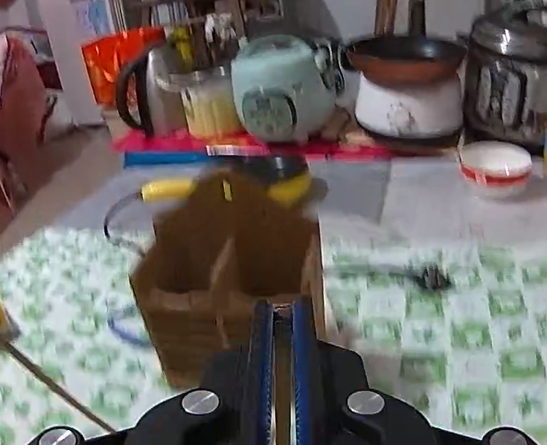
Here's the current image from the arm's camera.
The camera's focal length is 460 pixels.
(1) Find the difference in distance from the camera, the spot at pixel column 254, row 167 versus the spot at pixel column 481, row 395. Use cm.
Solution: 43.8 cm.
(2) Not the pixel distance, the real one: how far is the spot at pixel column 189, row 5 from the spot at pixel column 350, row 15? Use cm.
Solution: 86.4 cm.
(3) So how far away from us is the spot at pixel column 200, row 41 in this picture? Use cm.
Solution: 207.1 cm.
